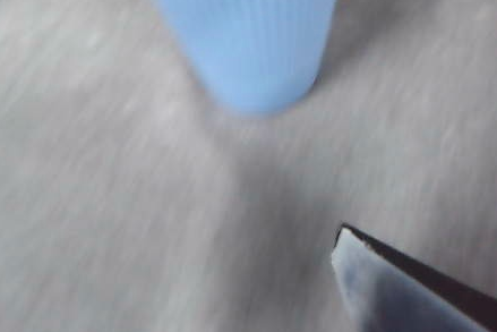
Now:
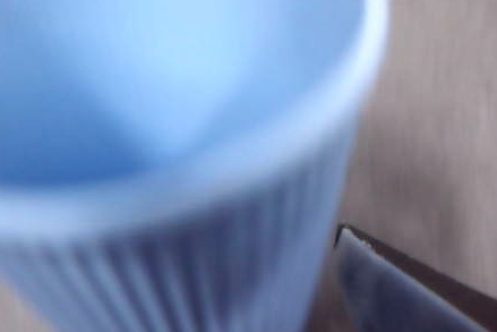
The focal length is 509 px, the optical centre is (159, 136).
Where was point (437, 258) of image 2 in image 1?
[417, 18]
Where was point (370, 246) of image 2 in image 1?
on the gripper
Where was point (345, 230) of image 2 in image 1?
on the gripper
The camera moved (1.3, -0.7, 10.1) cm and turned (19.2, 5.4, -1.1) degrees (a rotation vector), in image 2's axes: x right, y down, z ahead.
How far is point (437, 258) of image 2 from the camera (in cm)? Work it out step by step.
Same point in image 1: (417, 18)
Lens distortion: small
Without the rotation = (417, 18) rotated by (-19.2, -5.4, 1.1) degrees = (355, 196)
Disparity in x = 355 - 437 = -82 px
Pixels from centre = 355 - 159 = 196 px
Depth = (focal length * move right - pixels from centre * move ahead) / disparity = (509 * 1.3 - 196 * 10.1) / (-82) = (661.7 - 1979.6) / (-82) = -1317.9 / (-82) = 16.1 cm
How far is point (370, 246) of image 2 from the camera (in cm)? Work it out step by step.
Same point in image 1: it moves with the camera, so can't triangulate
Depth ≈ 11.7 cm
